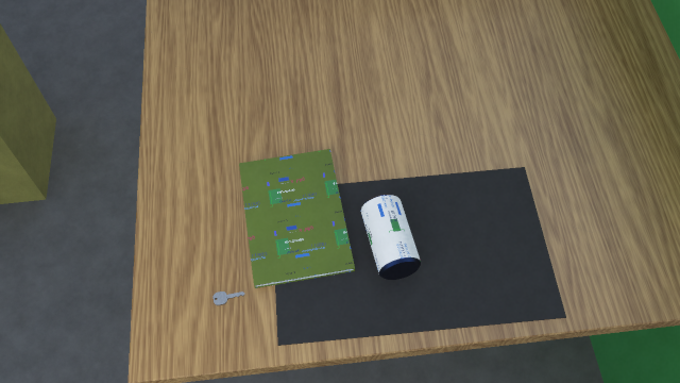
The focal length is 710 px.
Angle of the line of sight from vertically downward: 32°
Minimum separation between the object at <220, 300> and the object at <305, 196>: 0.7in
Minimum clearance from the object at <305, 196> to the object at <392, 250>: 1.2in
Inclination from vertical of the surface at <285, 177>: 90°
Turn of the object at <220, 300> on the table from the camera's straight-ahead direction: 80°
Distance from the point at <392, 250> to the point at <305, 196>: 7.8in
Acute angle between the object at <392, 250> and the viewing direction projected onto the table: 11°
